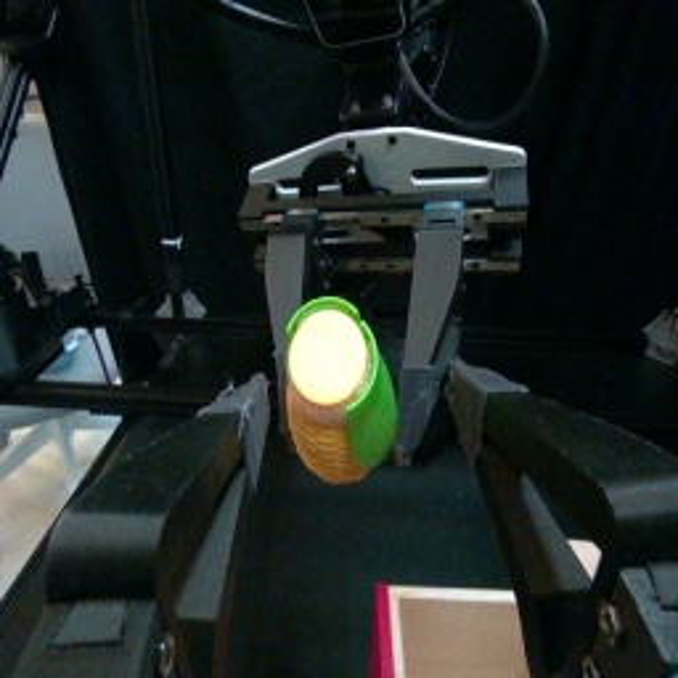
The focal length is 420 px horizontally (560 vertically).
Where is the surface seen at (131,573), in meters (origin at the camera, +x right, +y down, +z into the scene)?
(-0.035, 0.030, 0.070)

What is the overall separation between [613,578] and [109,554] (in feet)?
0.288

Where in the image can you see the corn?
[337, 390]

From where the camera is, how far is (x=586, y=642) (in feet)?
0.268

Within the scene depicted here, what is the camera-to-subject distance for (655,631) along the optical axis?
0.211 feet

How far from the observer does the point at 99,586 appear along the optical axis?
70 millimetres

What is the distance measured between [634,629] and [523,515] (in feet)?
0.141

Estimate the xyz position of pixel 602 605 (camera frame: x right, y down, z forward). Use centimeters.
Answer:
(4.9, 3.7, 7.6)

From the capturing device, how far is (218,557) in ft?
0.354

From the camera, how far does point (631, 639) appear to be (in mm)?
69

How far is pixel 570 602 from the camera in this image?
10.0 cm

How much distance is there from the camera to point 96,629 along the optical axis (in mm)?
68

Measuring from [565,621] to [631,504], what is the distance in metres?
0.040

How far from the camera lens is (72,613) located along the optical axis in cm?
7.0
